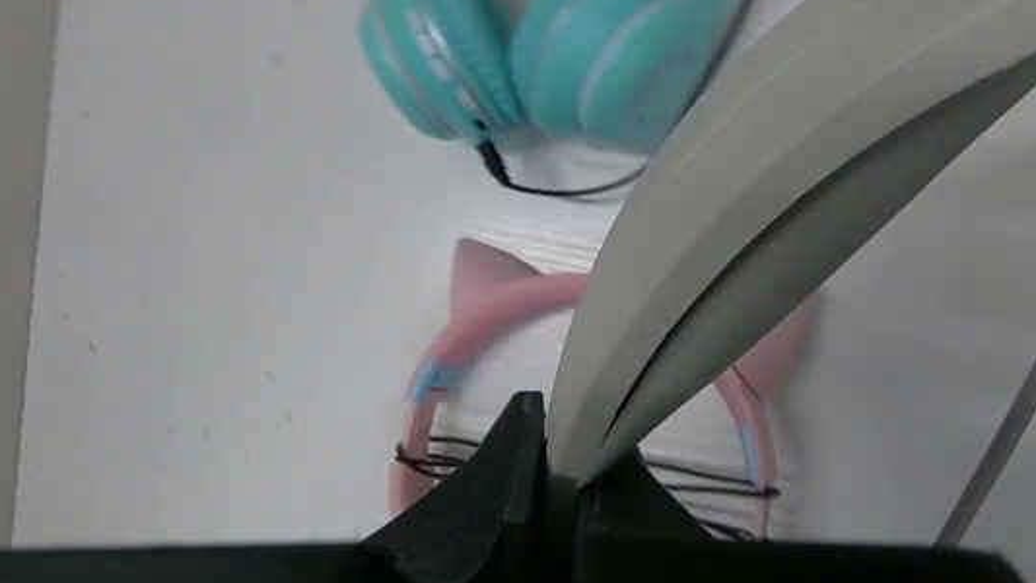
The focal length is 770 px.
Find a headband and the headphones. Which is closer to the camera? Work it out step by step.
Headband: pixel (500, 294), depth ≈ 34.0 cm
Headphones: pixel (609, 53), depth ≈ 28.2 cm
Depths: 28.2 < 34.0
Closer: headphones
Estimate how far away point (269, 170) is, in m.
0.41
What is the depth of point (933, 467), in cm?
32.5
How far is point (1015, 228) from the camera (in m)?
0.31
